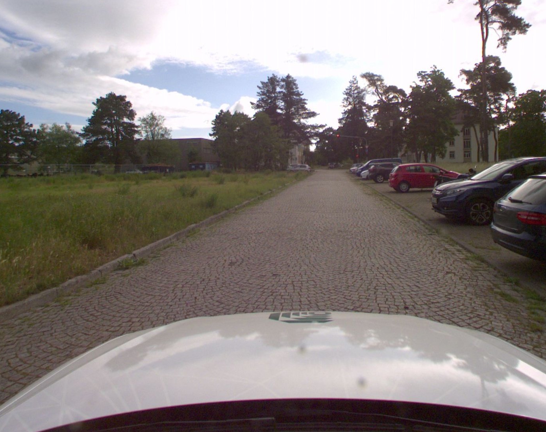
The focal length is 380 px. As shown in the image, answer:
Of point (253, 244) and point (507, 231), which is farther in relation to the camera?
point (253, 244)

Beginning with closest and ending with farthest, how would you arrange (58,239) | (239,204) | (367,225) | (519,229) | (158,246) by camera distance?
(519,229)
(58,239)
(158,246)
(367,225)
(239,204)

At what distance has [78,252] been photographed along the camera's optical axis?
264 inches

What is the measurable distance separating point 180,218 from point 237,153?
50.7m

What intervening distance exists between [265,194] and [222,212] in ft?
24.8

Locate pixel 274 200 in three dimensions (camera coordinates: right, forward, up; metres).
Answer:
(0.09, 17.33, 0.74)

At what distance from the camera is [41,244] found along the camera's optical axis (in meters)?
6.49

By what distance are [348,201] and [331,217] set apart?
4549 millimetres

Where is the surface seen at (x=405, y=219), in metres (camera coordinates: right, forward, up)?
(3.64, 10.37, -0.09)

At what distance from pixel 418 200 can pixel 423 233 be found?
6826 mm

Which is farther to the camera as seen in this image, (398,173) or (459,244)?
(398,173)

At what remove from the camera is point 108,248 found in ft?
23.9

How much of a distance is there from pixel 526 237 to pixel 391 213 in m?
6.65

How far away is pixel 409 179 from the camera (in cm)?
1910

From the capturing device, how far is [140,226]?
8802 mm

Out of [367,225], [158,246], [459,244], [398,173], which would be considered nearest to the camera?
[459,244]

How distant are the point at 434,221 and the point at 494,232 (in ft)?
14.1

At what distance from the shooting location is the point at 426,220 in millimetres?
10224

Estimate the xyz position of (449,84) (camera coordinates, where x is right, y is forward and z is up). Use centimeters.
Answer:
(3390, 6868, 2460)

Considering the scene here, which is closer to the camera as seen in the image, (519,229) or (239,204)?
(519,229)

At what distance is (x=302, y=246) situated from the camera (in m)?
7.24

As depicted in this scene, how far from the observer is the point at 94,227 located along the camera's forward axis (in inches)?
298

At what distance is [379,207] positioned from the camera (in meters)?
12.9
